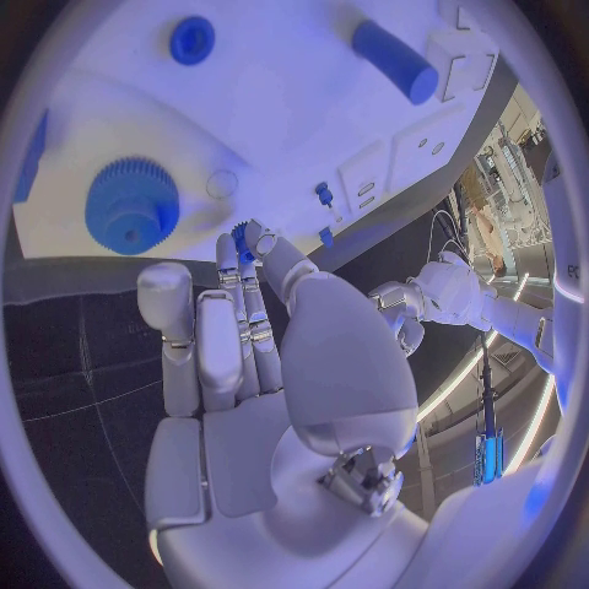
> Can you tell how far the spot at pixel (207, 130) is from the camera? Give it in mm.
62 mm
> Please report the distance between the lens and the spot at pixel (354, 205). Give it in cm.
20.2 cm
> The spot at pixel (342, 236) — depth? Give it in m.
0.340 m
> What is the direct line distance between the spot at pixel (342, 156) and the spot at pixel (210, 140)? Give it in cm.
11.0 cm
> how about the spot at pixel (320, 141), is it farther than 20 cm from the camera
No
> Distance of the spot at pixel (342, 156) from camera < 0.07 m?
No
